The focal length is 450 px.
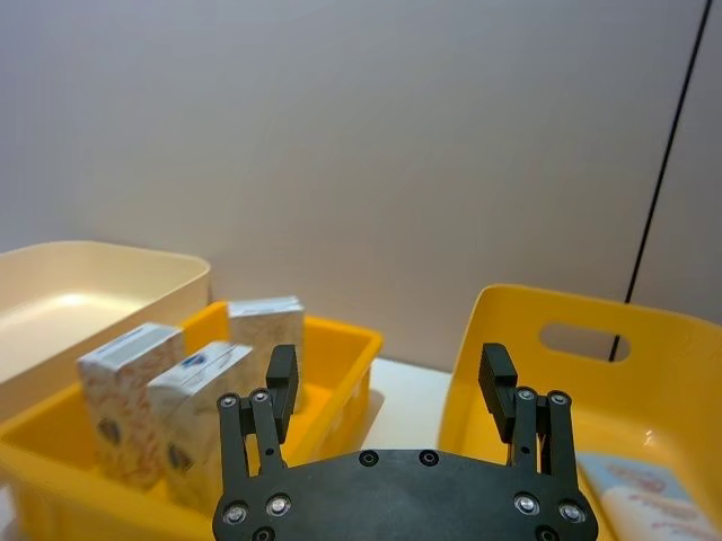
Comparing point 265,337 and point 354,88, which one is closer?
point 265,337

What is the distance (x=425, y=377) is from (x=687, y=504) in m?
0.241

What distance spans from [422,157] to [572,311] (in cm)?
20.6

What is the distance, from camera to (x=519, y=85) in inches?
15.56

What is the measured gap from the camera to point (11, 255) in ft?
1.744

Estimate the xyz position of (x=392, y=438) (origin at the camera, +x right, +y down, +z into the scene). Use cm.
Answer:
(2.5, 14.7, 38.5)

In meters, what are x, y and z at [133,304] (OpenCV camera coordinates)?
(-0.303, 0.046, 0.582)

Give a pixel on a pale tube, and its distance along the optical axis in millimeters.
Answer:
(643,496), 323 millimeters

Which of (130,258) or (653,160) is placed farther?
(130,258)

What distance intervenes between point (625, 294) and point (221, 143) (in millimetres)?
451

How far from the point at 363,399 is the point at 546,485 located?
29.3 cm

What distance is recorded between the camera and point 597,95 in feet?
1.247

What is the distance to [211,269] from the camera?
558mm

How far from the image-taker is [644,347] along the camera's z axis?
40.1 cm

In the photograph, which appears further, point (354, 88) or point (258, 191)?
point (258, 191)

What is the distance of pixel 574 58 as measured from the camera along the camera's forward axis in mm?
377

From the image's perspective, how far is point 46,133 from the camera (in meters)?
0.579

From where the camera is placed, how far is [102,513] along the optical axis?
21.3cm
